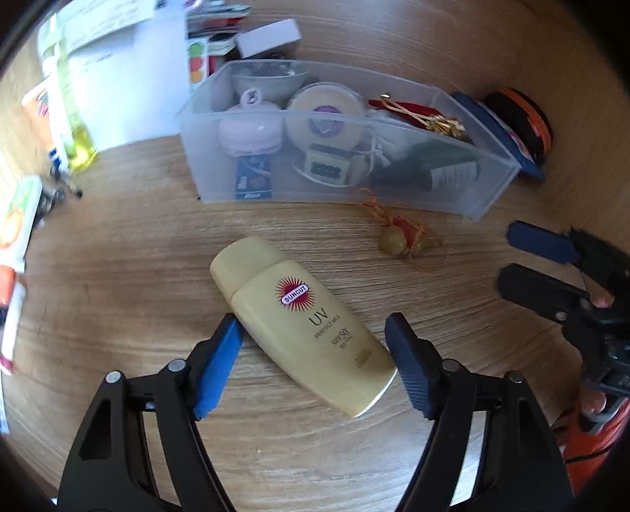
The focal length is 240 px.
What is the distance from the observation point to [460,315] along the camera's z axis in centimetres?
14.4

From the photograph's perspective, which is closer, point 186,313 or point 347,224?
point 186,313

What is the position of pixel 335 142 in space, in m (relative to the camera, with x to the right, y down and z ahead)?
(0.011, -0.067, 0.131)

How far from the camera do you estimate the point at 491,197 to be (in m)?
0.17

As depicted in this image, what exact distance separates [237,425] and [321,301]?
0.250 feet

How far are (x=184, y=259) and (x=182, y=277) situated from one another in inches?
0.51

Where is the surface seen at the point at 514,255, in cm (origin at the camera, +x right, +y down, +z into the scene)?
(20.2, -0.1, 18.6)

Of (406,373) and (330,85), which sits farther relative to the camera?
(330,85)

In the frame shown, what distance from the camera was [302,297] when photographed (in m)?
0.11

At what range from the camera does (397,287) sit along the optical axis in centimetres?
15.0

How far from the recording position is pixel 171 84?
0.562 ft

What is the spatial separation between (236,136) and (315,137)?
45 millimetres

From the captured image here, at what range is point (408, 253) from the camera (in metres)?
0.16

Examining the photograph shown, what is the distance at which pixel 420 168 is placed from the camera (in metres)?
0.15

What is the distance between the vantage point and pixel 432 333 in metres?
0.14

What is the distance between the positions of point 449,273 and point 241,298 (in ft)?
0.48

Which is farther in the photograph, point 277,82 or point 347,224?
point 277,82

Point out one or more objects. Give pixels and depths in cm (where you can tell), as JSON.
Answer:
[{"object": "clear bin", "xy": [488, 196]}, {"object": "small yellow bottle", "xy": [80, 145]}, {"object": "yellow sunscreen bottle", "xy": [307, 327], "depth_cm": 10.0}, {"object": "white box", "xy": [267, 38]}, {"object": "yellowish bead", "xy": [398, 238], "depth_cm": 15.2}]
